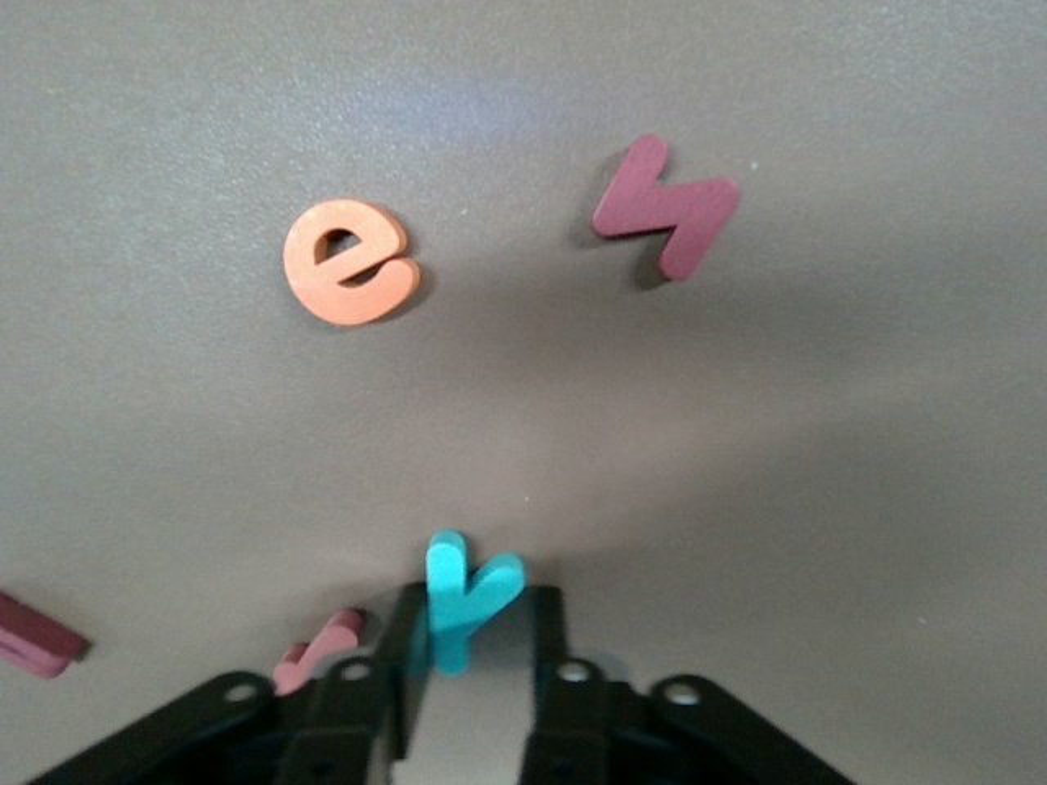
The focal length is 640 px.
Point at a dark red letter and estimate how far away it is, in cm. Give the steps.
Location: (665, 210)
Opposite edges: (614, 178), (715, 238)
Span in pixels = √((715 − 614)² + (238 − 178)²) = 117 px
True span ≈ 2.4 cm
Distance = focal length × true span ÷ span in pixels = 640 × 2.4 ÷ 117 = 13.1 cm
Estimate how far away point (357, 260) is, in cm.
13.1
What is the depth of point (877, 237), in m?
0.138
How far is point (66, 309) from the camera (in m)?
0.141
